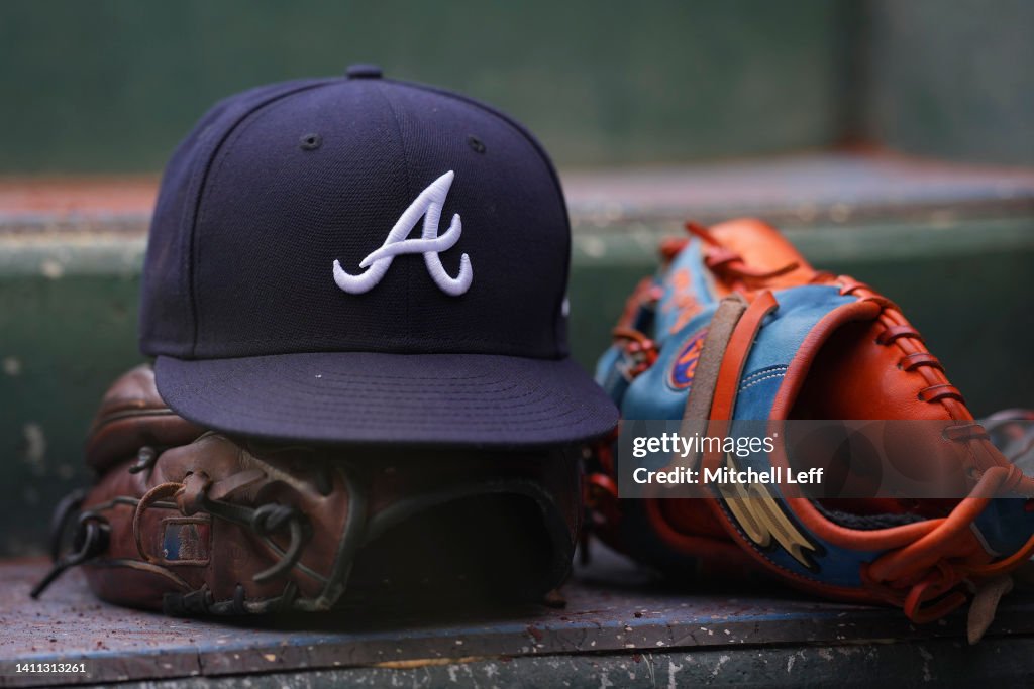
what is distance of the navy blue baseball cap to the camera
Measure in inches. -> 28.5
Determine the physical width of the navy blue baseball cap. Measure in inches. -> 6.1
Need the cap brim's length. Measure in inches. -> 7.3
